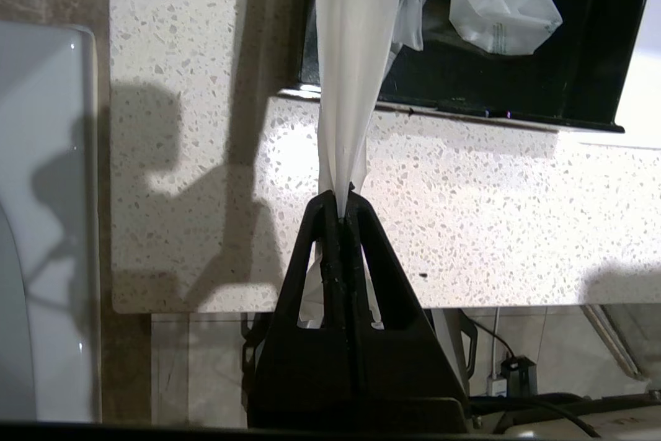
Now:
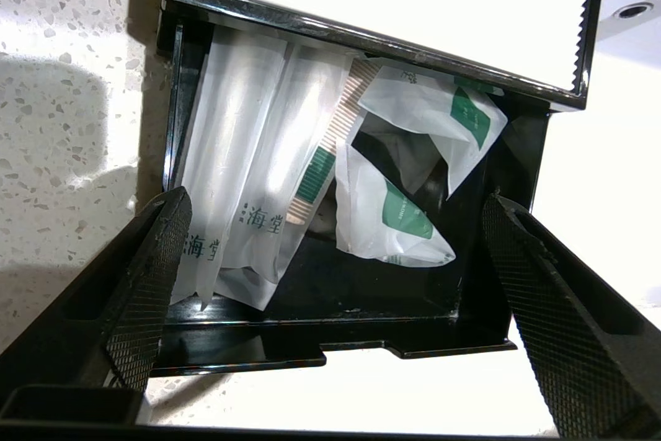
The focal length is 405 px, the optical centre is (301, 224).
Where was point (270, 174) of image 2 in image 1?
out of view
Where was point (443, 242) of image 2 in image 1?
[550, 4]
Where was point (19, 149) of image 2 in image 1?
out of view
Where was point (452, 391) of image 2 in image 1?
[551, 203]
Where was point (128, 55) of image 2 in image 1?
out of view
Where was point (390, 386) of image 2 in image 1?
[490, 186]
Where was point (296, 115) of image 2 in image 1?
out of view
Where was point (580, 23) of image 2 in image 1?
out of view
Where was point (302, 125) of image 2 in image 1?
out of view
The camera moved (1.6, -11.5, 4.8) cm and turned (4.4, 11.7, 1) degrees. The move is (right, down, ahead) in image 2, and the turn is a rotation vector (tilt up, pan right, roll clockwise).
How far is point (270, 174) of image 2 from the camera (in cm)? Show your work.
In image 1: out of view, so can't triangulate
Depth ≈ 19.3 cm
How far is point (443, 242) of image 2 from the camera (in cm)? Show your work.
In image 1: (550, 4)
Lens distortion: small
Without the rotation = (550, 4) rotated by (-4.4, -11.7, -1) degrees = (438, 57)
Disparity in y = 57 - 242 = -185 px
Pixels from centre = 57 - 224 = -167 px
Depth = (focal length * move down - pixels from centre * move ahead) / disparity = (405 * (-11.5) - (-167) * 4.8) / (-185) = (-4657.5 - (-801.6)) / (-185) = -3855.9 / (-185) = 20.8 cm
